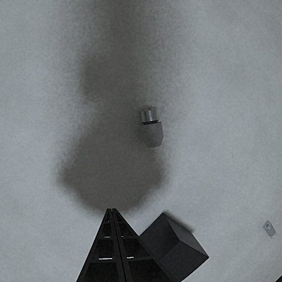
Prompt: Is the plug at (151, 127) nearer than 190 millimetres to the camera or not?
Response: yes

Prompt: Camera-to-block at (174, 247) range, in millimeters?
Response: 131 millimetres

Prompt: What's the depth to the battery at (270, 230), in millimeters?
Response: 219 millimetres

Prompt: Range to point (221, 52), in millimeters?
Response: 177 millimetres

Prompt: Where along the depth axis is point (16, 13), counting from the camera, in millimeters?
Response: 123 millimetres

